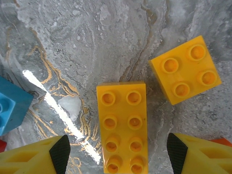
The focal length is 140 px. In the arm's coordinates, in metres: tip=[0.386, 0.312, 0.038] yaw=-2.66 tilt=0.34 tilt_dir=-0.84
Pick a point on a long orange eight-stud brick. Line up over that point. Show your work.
Long orange eight-stud brick: pixel (123, 127)
Going straight down, the gripper lands at: (118, 140)
Error right in the image: about 0.003 m
Error up in the image: about 0.008 m
Image right, in the arm's axes = (cos(yaw), sin(yaw)) = (cos(-2.66), sin(-2.66)) = (-0.886, -0.463)
Image up, in the arm's axes = (-sin(yaw), cos(yaw)) = (0.463, -0.886)
Move = error right * image right + error up * image up = 0.003 * (-0.886, -0.463) + 0.008 * (0.463, -0.886) = (0.001, -0.008) m
Target = tip + move = (0.386, 0.312) + (0.001, -0.008) = (0.387, 0.304) m
Distance to move = sqrt(0.001^2 + (-0.008)^2) = 0.008 m
Lined up to begin with (within 0.02 m)? 0.008 < 0.02, so yes
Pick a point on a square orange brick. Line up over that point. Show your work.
Square orange brick: pixel (185, 74)
Going straight down, the gripper lands at: (118, 140)
Error right in the image: about 0.041 m
Error up in the image: about 0.043 m
Image right, in the arm's axes = (cos(yaw), sin(yaw)) = (cos(-2.66), sin(-2.66)) = (-0.886, -0.463)
Image up, in the arm's axes = (-sin(yaw), cos(yaw)) = (0.463, -0.886)
Move = error right * image right + error up * image up = 0.041 * (-0.886, -0.463) + 0.043 * (0.463, -0.886) = (-0.016, -0.057) m
Target = tip + move = (0.386, 0.312) + (-0.016, -0.057) = (0.370, 0.255) m
Distance to move = sqrt((-0.016)^2 + (-0.057)^2) = 0.059 m
Lined up to begin with (within 0.02 m)? 0.059 >= 0.02, so no
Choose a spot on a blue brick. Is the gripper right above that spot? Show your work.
Blue brick: pixel (11, 105)
Going straight down, the gripper lands at: (118, 140)
Error right in the image: about -0.076 m
Error up in the image: about 0.023 m
Image right, in the arm's axes = (cos(yaw), sin(yaw)) = (cos(-2.66), sin(-2.66)) = (-0.886, -0.463)
Image up, in the arm's axes = (-sin(yaw), cos(yaw)) = (0.463, -0.886)
Move = error right * image right + error up * image up = -0.076 * (-0.886, -0.463) + 0.023 * (0.463, -0.886) = (0.078, 0.015) m
Target = tip + move = (0.386, 0.312) + (0.078, 0.015) = (0.464, 0.327) m
Distance to move = sqrt(0.078^2 + 0.015^2) = 0.079 m
Lined up (within 0.02 m)? 0.079 >= 0.02, so no
